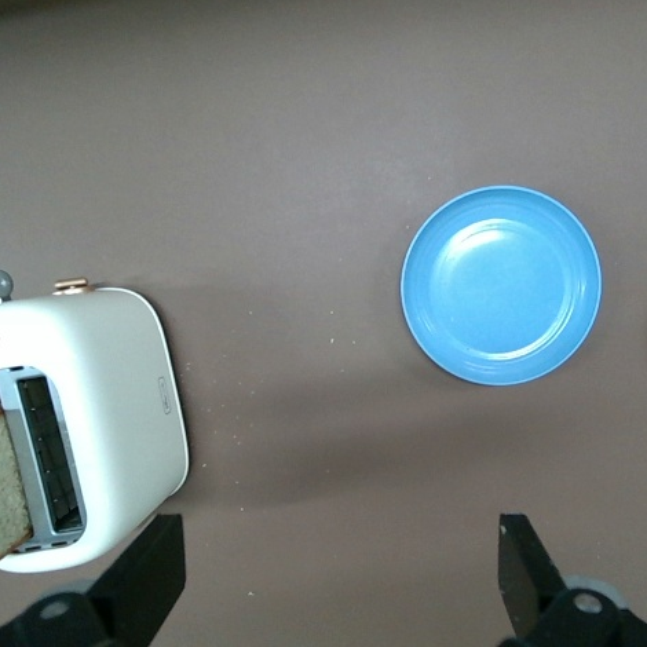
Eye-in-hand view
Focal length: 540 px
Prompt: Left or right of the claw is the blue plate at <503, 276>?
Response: right

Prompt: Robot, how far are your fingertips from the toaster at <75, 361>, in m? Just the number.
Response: 0.336

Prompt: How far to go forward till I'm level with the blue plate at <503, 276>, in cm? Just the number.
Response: 38.7

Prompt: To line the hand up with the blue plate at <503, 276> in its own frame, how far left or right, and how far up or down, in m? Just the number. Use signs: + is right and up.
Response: (0.137, 0.076)

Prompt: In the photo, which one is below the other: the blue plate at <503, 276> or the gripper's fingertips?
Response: the gripper's fingertips

